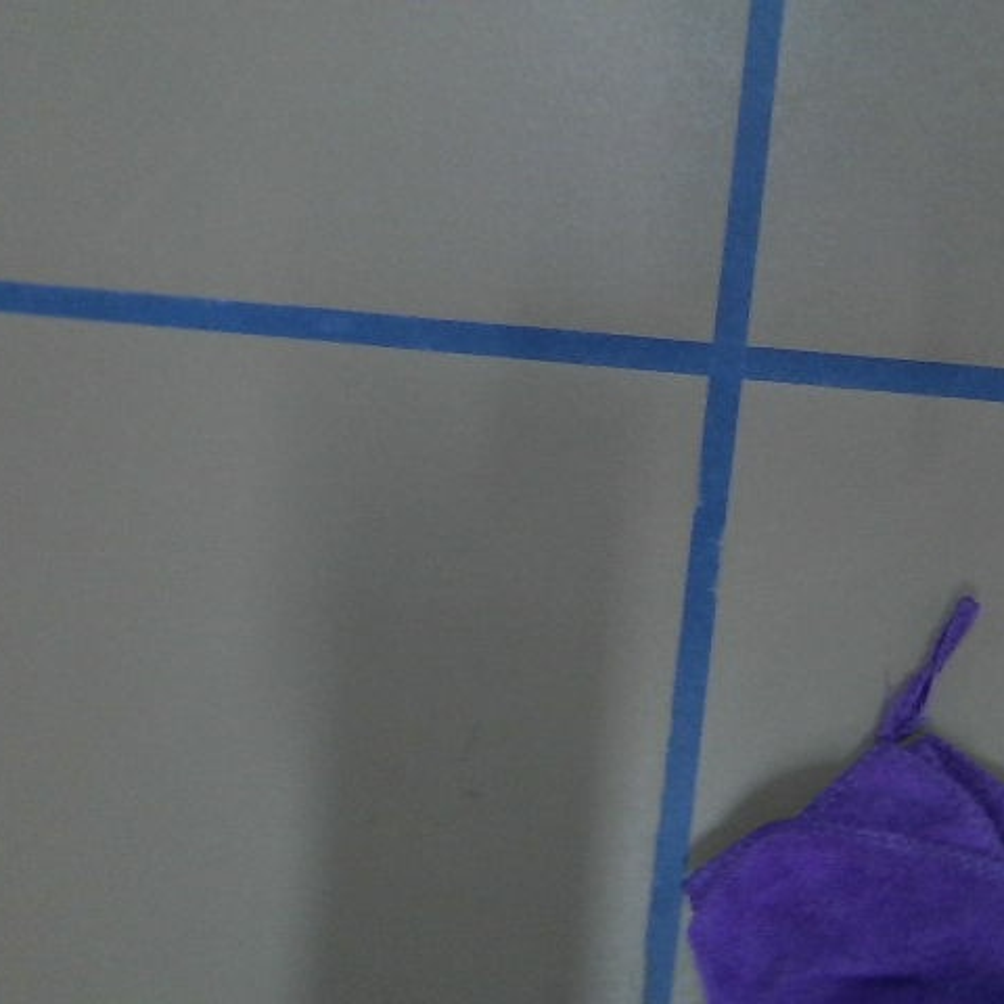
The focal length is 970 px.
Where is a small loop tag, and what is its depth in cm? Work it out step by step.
Position in the image: (902, 720)
Opposite edges: (892, 741), (965, 597)
Apparent size = √((965 - 892)² + (741 - 597)²) = 161 px
Real size ≈ 4.7 cm
Depth = focal length · real size / apparent size = 970 · 4.7 / 161 = 28.3 cm
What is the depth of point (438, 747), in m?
0.296
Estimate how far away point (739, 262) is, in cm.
28.8
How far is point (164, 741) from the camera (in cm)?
30.1
